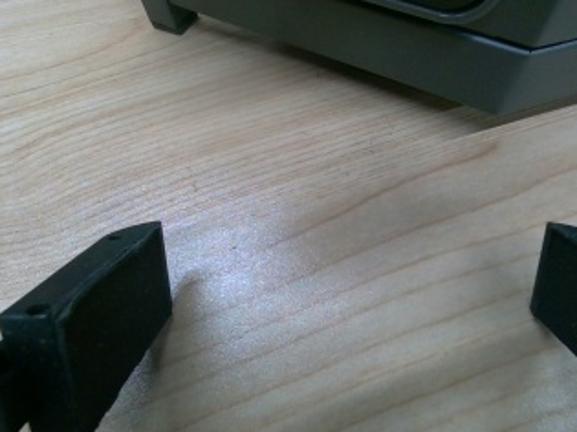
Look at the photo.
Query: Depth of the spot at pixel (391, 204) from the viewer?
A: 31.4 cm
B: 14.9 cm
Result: B
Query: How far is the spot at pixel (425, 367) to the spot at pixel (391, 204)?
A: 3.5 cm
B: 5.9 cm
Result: B
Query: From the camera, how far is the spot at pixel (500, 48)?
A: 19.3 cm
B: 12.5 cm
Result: B
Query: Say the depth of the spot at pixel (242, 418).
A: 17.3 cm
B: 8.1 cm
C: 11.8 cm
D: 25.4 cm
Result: C
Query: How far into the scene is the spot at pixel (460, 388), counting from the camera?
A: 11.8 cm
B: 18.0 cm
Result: A
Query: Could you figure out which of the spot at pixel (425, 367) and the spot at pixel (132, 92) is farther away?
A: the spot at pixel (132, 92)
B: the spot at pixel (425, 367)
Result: A
